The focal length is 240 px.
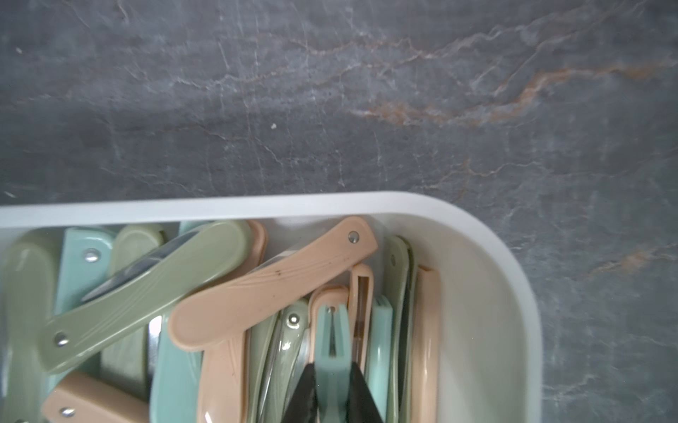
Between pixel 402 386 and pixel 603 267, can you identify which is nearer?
pixel 402 386

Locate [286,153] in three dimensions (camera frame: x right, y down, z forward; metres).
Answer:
(-0.025, -0.030, 0.132)

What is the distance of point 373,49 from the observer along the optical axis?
0.128 meters

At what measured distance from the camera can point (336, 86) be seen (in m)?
0.130

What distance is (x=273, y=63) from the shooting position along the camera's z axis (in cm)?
12.8

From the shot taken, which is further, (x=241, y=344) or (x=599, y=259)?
(x=599, y=259)

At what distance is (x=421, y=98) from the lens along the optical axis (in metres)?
0.131

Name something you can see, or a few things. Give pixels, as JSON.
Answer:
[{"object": "teal fruit knife", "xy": [332, 338]}]

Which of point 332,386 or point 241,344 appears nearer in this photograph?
point 332,386

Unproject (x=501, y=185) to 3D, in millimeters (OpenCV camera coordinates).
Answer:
(97, -13, 136)

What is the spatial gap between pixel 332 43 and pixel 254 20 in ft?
0.139

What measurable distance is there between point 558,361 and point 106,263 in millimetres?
259

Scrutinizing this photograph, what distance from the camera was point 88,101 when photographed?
0.420 feet

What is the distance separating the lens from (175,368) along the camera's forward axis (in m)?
0.112

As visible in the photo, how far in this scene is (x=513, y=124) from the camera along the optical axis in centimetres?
13.3

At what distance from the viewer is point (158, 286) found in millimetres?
106

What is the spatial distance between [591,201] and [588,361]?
0.093m

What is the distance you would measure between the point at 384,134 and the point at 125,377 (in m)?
0.177
